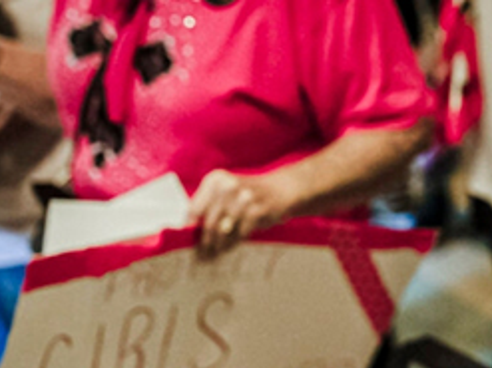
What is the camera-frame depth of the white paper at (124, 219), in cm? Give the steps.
Edge pixels: (42, 232), (190, 198)
Real size across the line of sight ≈ 11.3 cm
Size in the image = √((190 − 42)² + (232 − 198)²) = 152 px
Focal length ≈ 3740 px
Depth = focal length × real size ÷ size in the image = 3740 × 11.3 ÷ 152 = 278.0 cm
